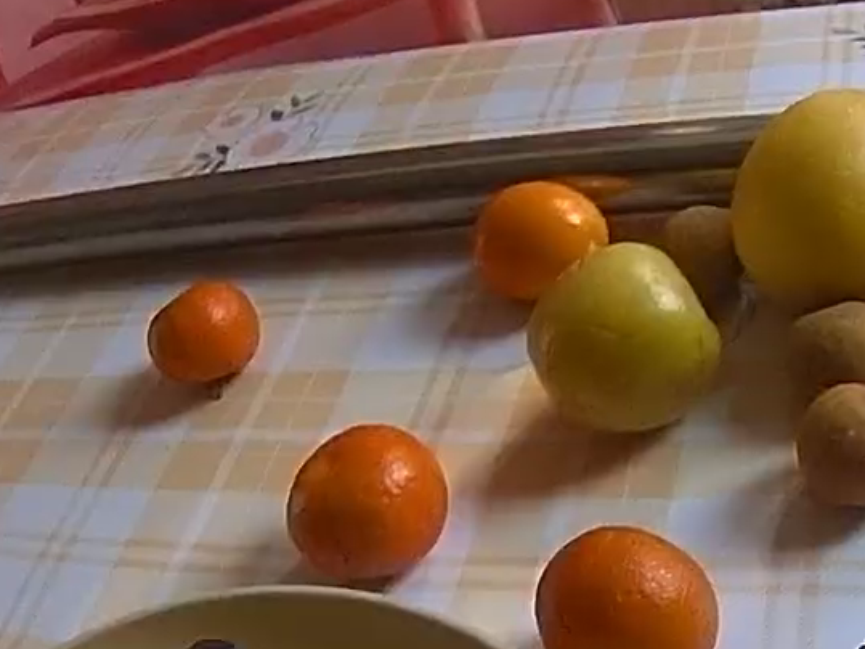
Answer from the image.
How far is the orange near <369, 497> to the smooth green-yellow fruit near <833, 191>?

about 13.4 centimetres

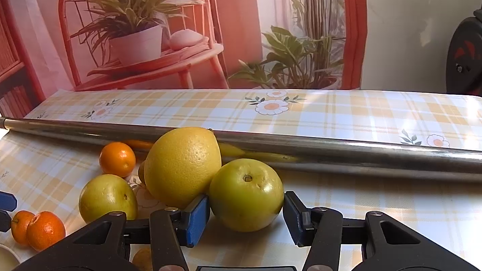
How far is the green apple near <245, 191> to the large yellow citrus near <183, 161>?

about 4.8 centimetres

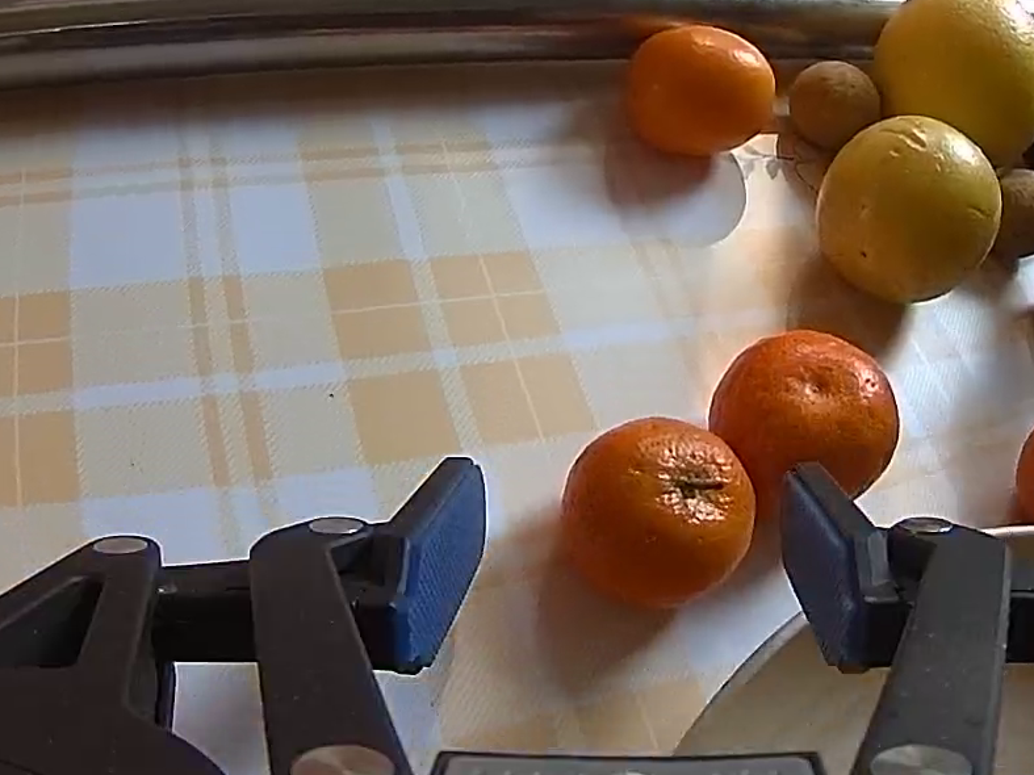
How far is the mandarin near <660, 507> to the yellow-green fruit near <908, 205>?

about 10.3 centimetres

